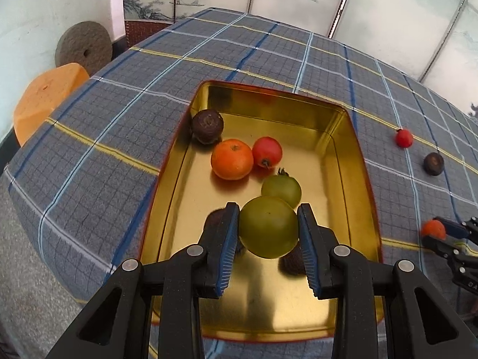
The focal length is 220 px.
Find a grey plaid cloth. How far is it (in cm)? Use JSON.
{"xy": [98, 110], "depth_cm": 23.4}
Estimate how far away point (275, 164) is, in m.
0.222
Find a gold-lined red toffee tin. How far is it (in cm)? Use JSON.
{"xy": [332, 166], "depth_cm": 25.3}
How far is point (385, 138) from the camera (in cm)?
31.9
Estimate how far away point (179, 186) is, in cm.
19.6
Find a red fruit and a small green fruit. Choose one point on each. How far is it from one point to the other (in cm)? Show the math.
Red fruit: pixel (267, 152), depth ≈ 21.6 cm
Small green fruit: pixel (282, 190), depth ≈ 18.5 cm
Gap across the image ≈ 3.5 cm
Depth gap = 21.6 − 18.5 = 3.1 cm
Distance = √(gap across the image² + depth gap²) = √(3.5² + 3.1²) = 4.7 cm
